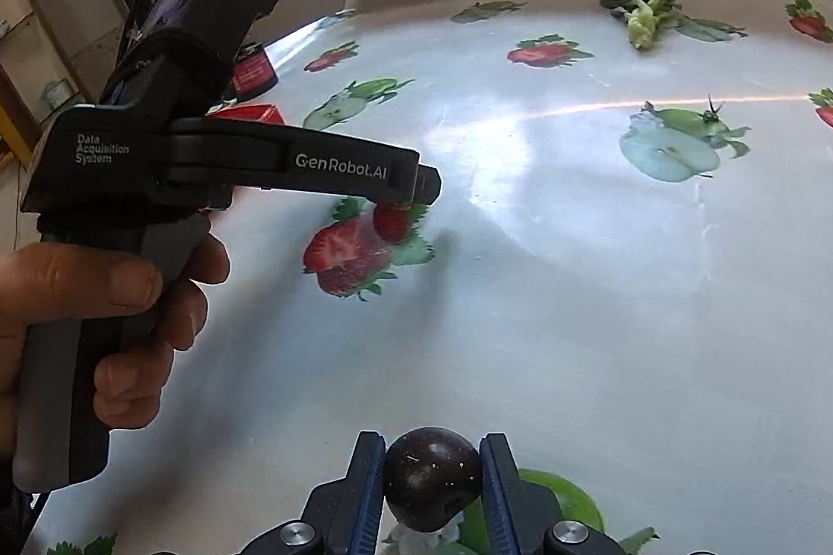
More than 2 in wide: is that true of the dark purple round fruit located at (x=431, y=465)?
No.
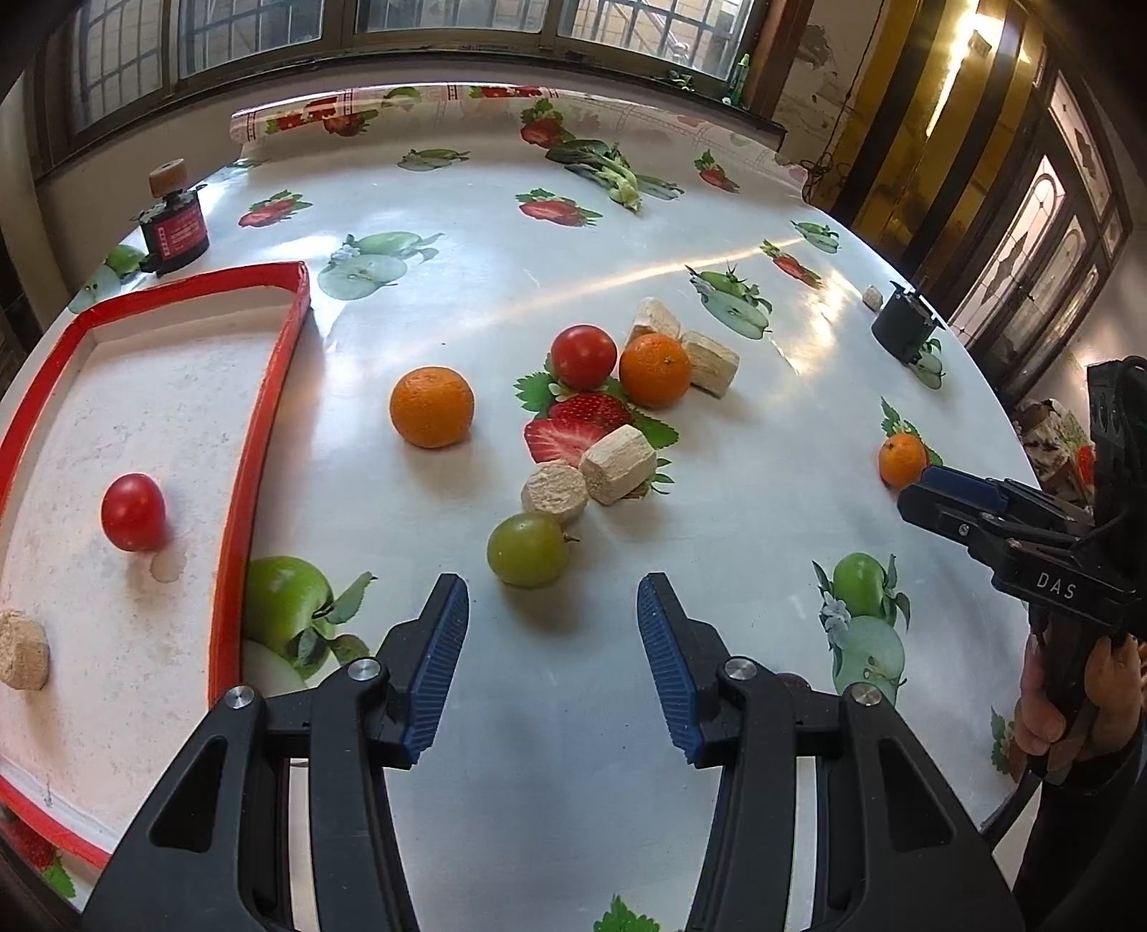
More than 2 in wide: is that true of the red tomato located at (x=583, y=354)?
No.
